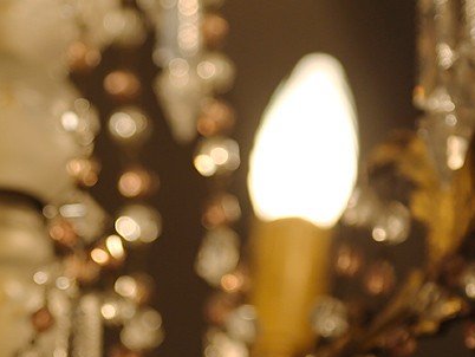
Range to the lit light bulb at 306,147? 989 millimeters
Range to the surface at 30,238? 872 millimeters
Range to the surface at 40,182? 871 millimeters
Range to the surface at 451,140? 818 millimeters
